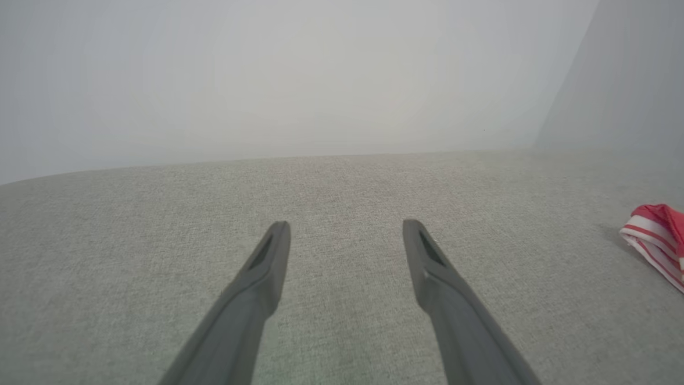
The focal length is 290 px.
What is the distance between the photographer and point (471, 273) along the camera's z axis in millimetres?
199

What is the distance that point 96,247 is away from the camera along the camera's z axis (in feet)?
0.71

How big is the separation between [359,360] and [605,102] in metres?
0.91

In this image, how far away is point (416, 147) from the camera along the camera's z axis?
609 millimetres

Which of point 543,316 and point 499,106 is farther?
point 499,106

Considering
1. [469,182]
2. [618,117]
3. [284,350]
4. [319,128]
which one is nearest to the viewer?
[284,350]

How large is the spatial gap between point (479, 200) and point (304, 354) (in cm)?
20.9

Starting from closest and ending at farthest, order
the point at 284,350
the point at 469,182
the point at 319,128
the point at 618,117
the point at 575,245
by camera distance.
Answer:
1. the point at 284,350
2. the point at 575,245
3. the point at 469,182
4. the point at 319,128
5. the point at 618,117

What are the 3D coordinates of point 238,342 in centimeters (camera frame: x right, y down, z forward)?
(-2.3, 3.4, 6.6)

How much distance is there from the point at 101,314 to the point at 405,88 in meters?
0.52

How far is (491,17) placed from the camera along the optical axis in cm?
48.8

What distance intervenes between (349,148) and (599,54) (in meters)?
0.61

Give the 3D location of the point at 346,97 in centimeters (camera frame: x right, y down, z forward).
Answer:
(0.7, -17.3, 51.1)

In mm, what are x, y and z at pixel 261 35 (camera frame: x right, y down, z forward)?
(-123, -240, 424)

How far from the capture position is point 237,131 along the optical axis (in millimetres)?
498

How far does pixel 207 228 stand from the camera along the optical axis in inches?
9.28

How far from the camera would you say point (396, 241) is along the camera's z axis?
221 mm

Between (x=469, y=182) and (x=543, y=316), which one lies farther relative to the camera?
(x=469, y=182)

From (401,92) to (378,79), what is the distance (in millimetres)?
56

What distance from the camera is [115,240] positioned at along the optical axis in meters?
0.22

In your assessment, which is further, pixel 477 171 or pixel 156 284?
pixel 477 171

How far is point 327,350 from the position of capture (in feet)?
0.52

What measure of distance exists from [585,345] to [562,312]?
22mm
